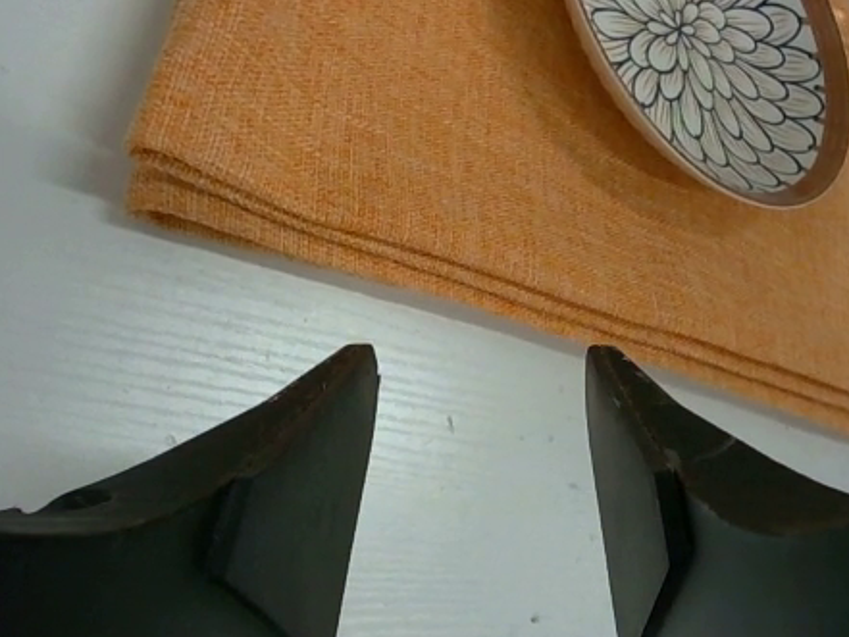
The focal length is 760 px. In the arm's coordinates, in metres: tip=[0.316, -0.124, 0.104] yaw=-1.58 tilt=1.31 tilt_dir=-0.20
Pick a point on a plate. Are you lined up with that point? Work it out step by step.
Plate: at (697, 0)
Where the gripper would land if lowered straight down: (309, 432)
Error right in the picture: about 0.177 m
Error up in the picture: about 0.236 m
Picture right, in the arm's axes = (cos(yaw), sin(yaw)) = (cos(-1.58), sin(-1.58)) = (-0.009, -1.000)
Picture up, in the arm's axes = (-sin(yaw), cos(yaw)) = (1.000, -0.009)
Move = error right * picture right + error up * picture up = 0.177 * (-0.009, -1.000) + 0.236 * (1.000, -0.009) = (0.234, -0.179) m
Target = tip + move = (0.316, -0.124) + (0.234, -0.179) = (0.550, -0.303) m
Distance to move = sqrt(0.234^2 + (-0.179)^2) = 0.295 m
Lined up (within 0.02 m)? 0.295 >= 0.02, so no
